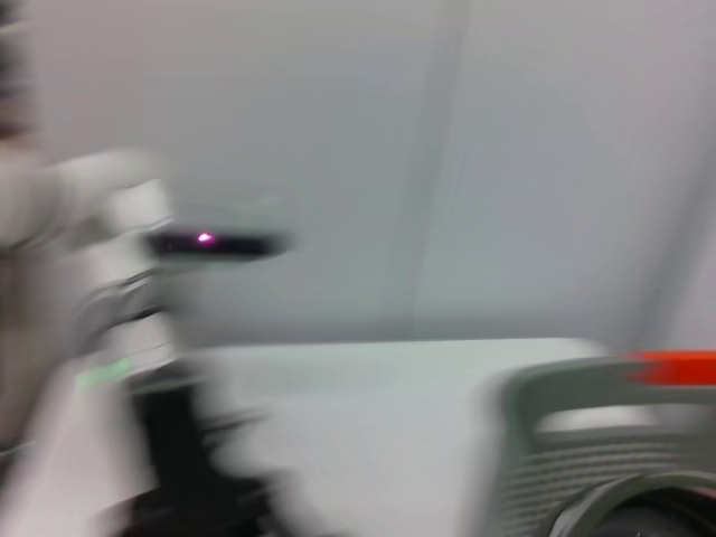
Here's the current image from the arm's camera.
please estimate depth for the spot at pixel (304, 167) 74.3 centimeters
please estimate depth for the spot at pixel (269, 154) 73.3 centimeters
please estimate depth for the spot at pixel (294, 408) 68.7 centimeters
please estimate depth for the spot at pixel (231, 411) 68.0 centimeters
please estimate depth for the spot at pixel (657, 97) 73.5 centimeters
please estimate depth for the spot at pixel (684, 219) 81.2 centimeters
